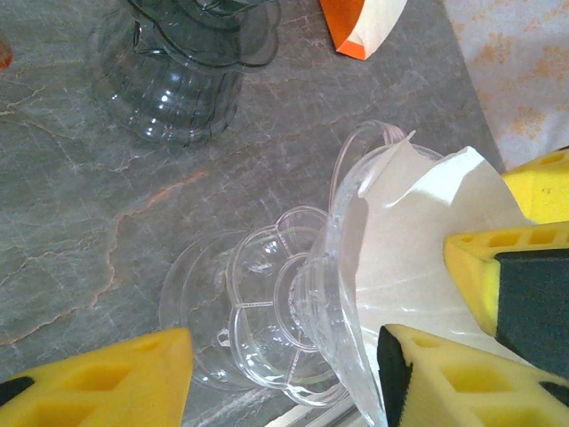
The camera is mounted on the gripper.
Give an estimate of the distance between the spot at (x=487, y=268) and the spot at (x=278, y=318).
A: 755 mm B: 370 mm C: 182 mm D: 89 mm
C
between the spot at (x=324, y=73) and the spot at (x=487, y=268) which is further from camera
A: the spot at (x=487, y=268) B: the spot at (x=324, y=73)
B
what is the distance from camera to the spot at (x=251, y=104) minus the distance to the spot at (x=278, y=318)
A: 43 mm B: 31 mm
A
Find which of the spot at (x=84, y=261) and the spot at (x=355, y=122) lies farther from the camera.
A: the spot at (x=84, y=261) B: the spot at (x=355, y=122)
B
